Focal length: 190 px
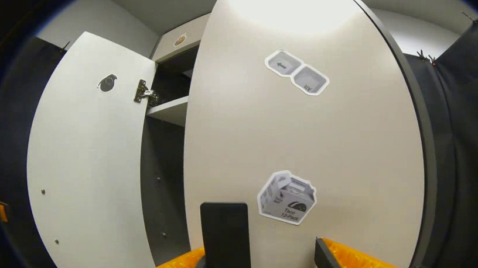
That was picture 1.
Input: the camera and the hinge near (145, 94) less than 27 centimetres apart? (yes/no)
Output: No.
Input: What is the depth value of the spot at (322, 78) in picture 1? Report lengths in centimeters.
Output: ~18.3 centimetres.
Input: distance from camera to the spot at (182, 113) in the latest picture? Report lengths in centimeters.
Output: ~42.2 centimetres.
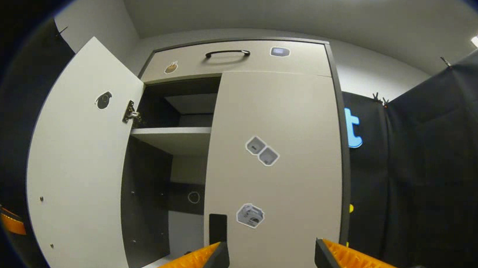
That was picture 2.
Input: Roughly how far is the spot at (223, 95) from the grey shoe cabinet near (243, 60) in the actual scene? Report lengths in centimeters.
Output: ~13.1 centimetres.
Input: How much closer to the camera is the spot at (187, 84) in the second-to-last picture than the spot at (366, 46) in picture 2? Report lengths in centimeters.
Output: 88.7 centimetres.
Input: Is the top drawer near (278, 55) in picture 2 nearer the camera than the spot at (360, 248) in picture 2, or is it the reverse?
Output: The top drawer near (278, 55) in picture 2.
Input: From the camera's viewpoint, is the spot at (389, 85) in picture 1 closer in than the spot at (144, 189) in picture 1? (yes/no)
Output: Yes.
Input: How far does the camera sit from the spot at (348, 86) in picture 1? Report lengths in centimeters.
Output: ~17.3 centimetres.
